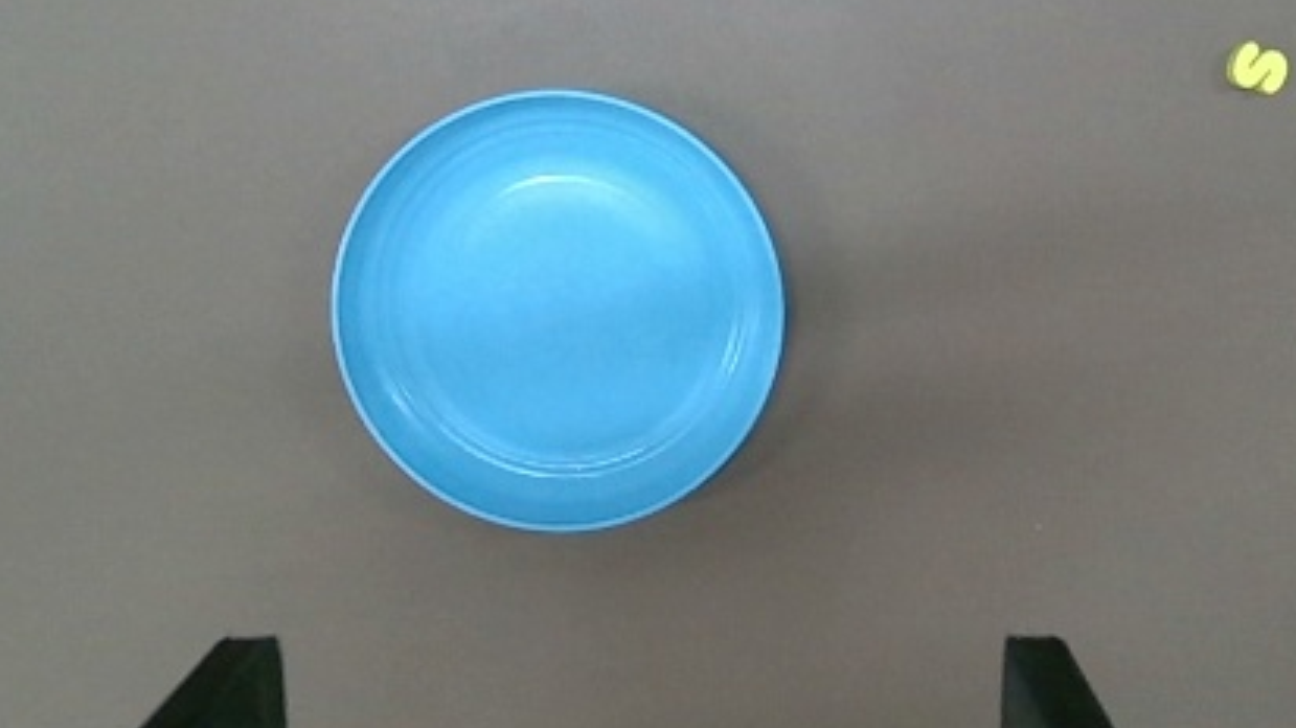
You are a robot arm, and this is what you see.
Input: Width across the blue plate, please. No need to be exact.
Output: 20 cm
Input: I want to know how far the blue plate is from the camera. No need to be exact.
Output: 55 cm
